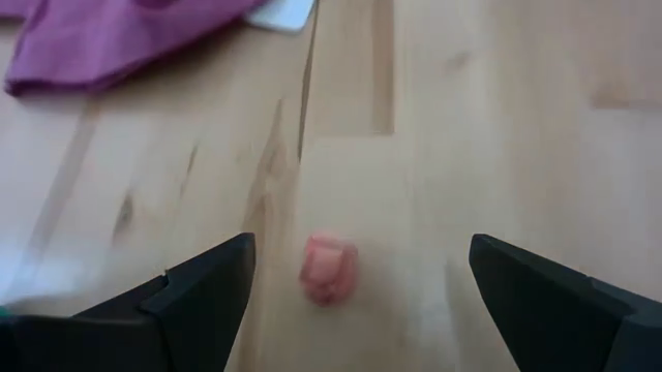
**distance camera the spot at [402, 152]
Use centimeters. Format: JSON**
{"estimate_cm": 15.5}

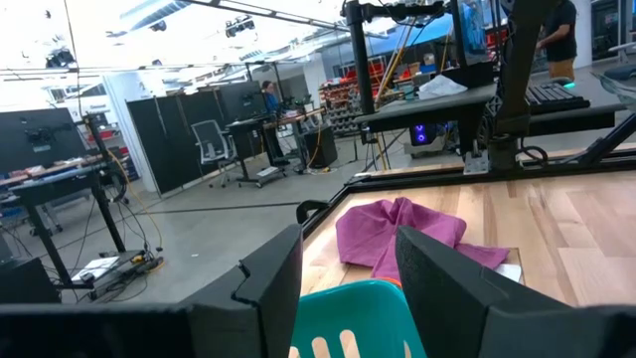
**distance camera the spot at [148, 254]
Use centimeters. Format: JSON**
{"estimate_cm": 265.0}

